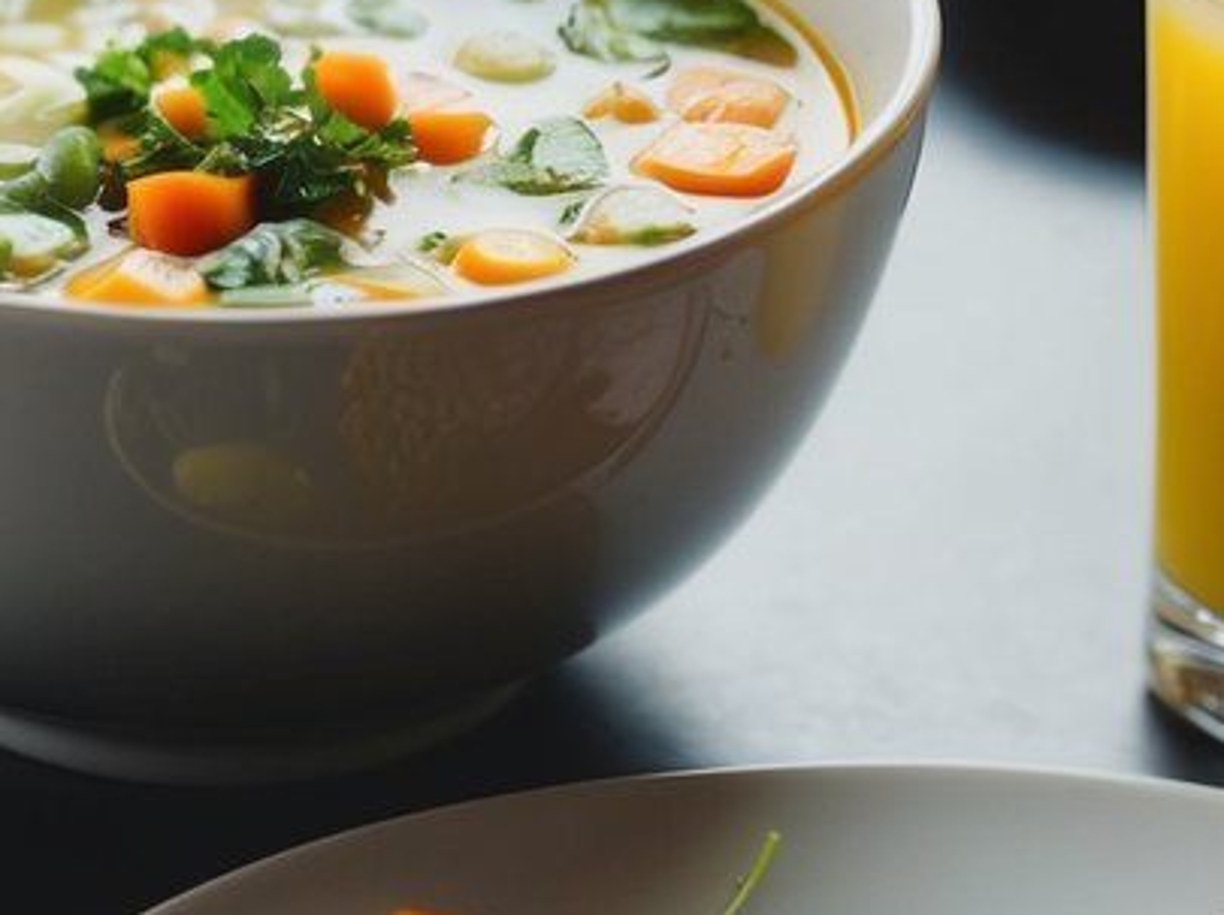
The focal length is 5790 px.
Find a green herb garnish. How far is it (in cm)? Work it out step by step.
Location: (243, 125)
Opposite edges: (80, 70), (388, 176)
Span in the image = √((388 − 80)² + (176 − 70)²) = 326 px
Physical span ≈ 4.0 cm
Depth = focal length × physical span / span in the image = 5790 × 4.0 / 326 = 71.0 cm
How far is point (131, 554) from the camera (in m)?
0.640
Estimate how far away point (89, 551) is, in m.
0.640
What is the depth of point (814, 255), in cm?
65.6
